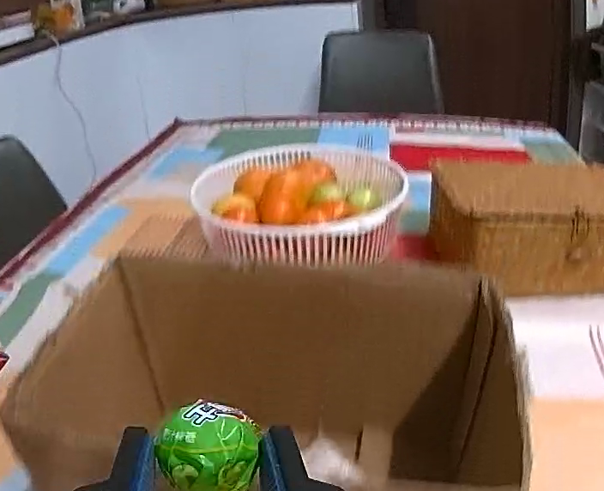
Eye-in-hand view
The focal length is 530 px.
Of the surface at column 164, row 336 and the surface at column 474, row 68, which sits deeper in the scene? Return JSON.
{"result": "surface at column 474, row 68"}

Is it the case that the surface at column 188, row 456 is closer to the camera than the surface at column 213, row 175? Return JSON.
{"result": true}

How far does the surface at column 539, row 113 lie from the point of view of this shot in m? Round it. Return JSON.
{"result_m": 2.26}

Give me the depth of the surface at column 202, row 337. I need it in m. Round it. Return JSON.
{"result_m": 0.34}

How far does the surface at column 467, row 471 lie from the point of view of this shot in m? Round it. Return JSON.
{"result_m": 0.28}

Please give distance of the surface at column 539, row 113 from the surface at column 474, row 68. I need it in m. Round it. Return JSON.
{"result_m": 0.37}

